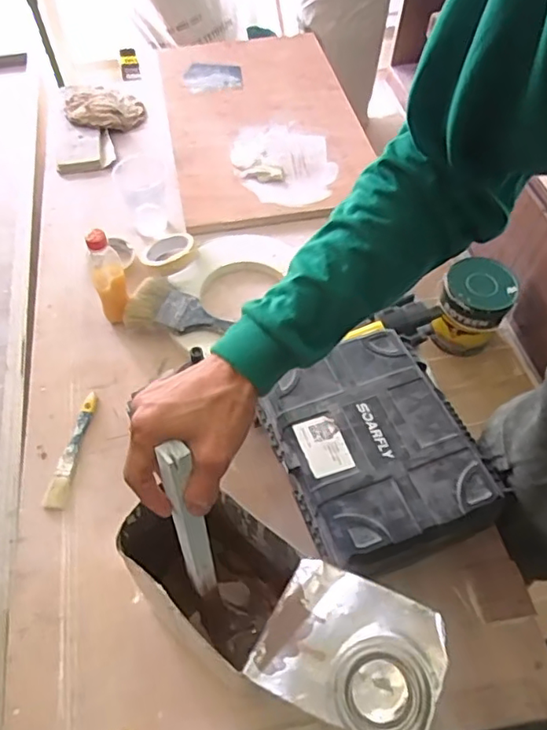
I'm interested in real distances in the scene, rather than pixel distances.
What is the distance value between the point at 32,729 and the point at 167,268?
0.643 meters

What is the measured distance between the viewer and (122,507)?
75.4 centimetres

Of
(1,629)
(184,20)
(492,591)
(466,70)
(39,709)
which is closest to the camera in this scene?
(466,70)

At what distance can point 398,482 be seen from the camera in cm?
63.9

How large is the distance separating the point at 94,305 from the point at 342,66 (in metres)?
1.337

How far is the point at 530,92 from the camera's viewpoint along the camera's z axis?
11.21 inches

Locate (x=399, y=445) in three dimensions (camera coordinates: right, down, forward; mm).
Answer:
(143, 91, 662)

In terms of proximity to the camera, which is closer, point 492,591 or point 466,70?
point 466,70

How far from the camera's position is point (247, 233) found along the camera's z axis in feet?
3.334

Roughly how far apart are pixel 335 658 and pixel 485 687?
0.332m

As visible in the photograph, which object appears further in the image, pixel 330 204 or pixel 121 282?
pixel 330 204

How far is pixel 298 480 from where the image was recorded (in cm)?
67.2

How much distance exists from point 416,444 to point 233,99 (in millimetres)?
884

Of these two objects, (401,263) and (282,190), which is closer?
(401,263)

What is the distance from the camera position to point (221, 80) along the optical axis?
1.225 meters

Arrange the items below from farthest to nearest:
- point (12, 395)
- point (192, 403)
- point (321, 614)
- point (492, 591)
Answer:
point (12, 395)
point (492, 591)
point (321, 614)
point (192, 403)

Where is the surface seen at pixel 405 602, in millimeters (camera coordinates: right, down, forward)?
(95, 172, 426)

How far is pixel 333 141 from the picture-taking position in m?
1.155

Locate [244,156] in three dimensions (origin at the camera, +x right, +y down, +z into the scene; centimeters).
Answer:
(-5.8, -40.7, 107.9)

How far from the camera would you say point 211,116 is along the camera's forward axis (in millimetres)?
1164

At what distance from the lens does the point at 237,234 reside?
101.3cm

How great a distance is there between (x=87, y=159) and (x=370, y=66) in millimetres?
1255

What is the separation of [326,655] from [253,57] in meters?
1.316
